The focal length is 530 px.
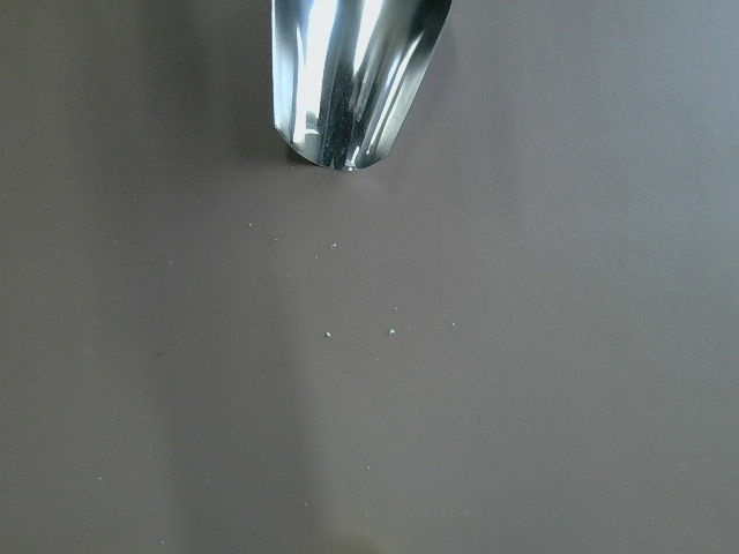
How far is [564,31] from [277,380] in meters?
0.279

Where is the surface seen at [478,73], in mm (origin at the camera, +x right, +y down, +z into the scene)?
(66, -124, 327)

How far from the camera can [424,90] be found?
12.91 inches

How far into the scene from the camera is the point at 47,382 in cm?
33.7

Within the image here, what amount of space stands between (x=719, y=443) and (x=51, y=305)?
1.418 ft

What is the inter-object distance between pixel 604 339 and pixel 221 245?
0.247m

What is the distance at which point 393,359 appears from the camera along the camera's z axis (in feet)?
1.103

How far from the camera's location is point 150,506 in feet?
1.120

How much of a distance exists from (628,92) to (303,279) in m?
0.231

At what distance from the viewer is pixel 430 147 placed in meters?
0.329

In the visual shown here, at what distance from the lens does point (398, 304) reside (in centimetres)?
33.4

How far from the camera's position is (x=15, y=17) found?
0.326 meters

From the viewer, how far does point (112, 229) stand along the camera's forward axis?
0.332 metres

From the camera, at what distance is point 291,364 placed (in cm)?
33.6

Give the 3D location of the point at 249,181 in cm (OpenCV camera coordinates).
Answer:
(-7.5, -5.8, 33.1)

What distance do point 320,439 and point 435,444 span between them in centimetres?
7.3

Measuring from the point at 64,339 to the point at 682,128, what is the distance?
1.336 ft

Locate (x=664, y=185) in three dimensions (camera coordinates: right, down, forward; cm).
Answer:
(18.2, -5.6, 33.0)
